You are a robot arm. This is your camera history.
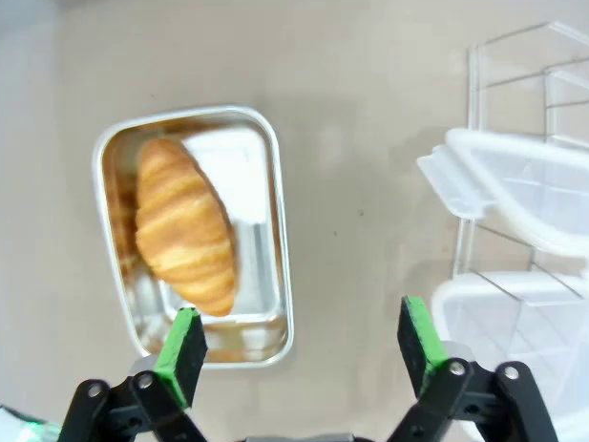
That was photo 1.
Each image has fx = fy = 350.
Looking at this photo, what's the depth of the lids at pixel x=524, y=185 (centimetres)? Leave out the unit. 26.9
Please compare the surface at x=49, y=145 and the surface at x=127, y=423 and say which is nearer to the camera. surface at x=127, y=423
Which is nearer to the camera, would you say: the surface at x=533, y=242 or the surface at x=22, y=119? surface at x=533, y=242
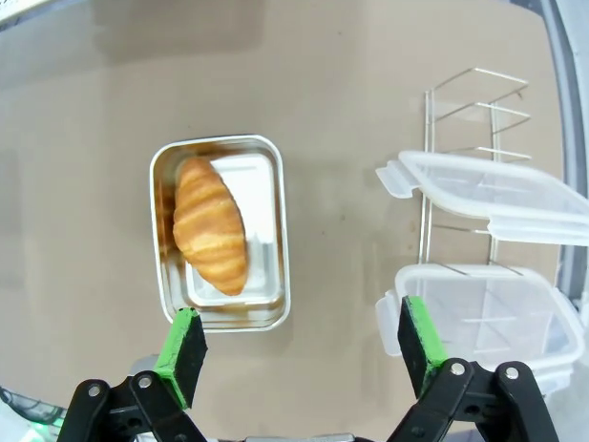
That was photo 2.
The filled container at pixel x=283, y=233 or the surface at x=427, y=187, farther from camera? filled container at pixel x=283, y=233
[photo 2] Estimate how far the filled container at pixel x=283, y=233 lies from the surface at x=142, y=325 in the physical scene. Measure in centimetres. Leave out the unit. 20.6
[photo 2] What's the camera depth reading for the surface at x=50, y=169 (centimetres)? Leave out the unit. 36.6
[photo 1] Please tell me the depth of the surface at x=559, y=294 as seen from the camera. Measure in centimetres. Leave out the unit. 24.3
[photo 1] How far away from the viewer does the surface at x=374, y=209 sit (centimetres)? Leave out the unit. 27.6
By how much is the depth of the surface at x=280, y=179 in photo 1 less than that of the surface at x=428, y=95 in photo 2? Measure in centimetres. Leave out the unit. 9.6
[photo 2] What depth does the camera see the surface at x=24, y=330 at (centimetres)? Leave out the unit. 38.2
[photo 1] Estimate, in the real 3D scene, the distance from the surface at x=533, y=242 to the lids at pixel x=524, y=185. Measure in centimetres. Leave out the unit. 18.6
